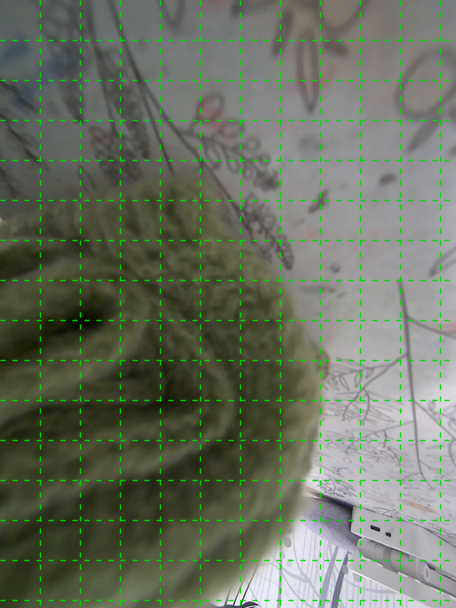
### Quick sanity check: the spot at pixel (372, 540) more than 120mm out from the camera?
yes

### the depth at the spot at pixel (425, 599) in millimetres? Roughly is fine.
About 239mm from the camera.

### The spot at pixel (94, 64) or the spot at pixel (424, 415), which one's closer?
The spot at pixel (94, 64), I think.

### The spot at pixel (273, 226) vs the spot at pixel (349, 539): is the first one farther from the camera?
no

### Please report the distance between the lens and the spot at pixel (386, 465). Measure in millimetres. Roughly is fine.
The spot at pixel (386, 465) sits about 138mm away.

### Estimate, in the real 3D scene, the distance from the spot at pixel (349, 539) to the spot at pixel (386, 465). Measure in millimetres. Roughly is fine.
217mm or so.

